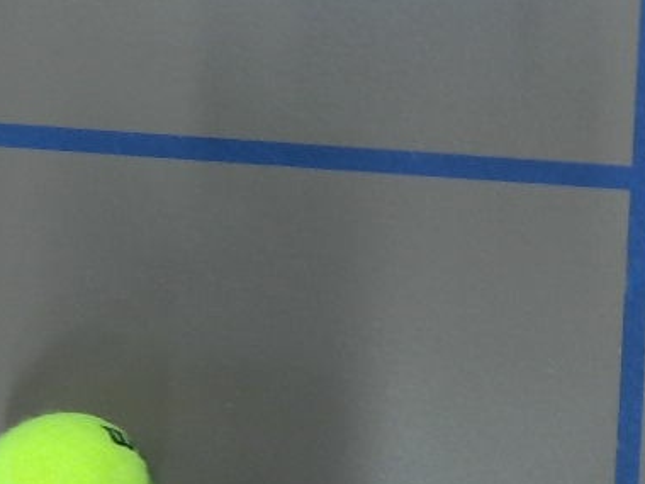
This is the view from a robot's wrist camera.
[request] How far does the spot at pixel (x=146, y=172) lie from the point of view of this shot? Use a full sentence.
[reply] Along the camera's viewing axis, the spot at pixel (x=146, y=172) is 33.9cm out.
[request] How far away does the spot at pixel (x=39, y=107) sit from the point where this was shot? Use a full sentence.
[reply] Looking through the camera, the spot at pixel (x=39, y=107) is about 34.1cm away.
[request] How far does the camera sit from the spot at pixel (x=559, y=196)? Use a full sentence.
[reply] The estimated depth of the spot at pixel (x=559, y=196) from the camera is 32.6cm.
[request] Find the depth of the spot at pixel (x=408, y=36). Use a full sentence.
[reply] The distance from the camera to the spot at pixel (x=408, y=36) is 32.8cm.
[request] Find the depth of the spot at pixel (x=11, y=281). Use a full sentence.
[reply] From where the picture was taken, the spot at pixel (x=11, y=281) is about 34.5cm away.
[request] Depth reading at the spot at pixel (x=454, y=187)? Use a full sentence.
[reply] The camera is separated from the spot at pixel (x=454, y=187) by 32.9cm.
